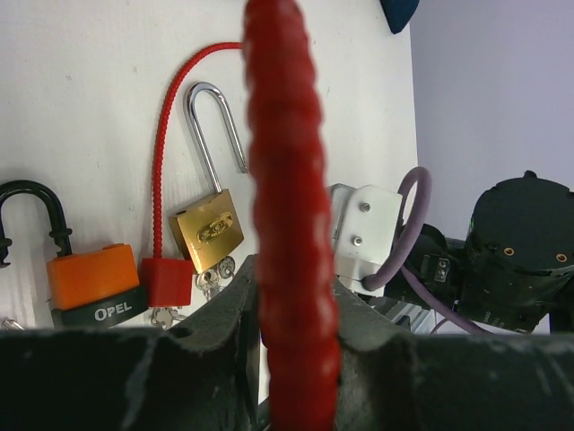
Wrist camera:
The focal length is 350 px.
If I'm looking through this camera, how far away is the point at (204, 256), in cm? ~25.2cm
If I'm looking through this camera, how far away is the point at (293, 70), in cm? ~6.2cm
If I'm looking through this camera, how far away is the point at (71, 195), in cm? ~19.4cm
If I'm looking through this camera, how far away is the point at (272, 53), in cm? ~6.2cm
If I'm looking through this camera, how far away is the point at (244, 231), in cm? ~30.7cm
If I'm looking through this camera, how far away is the point at (69, 302), in cm? ~17.6cm
The point at (71, 195) from the point at (244, 231), distance, in cm? ~14.2cm
How far does the camera sit from the point at (266, 217), in cm? ~6.1cm
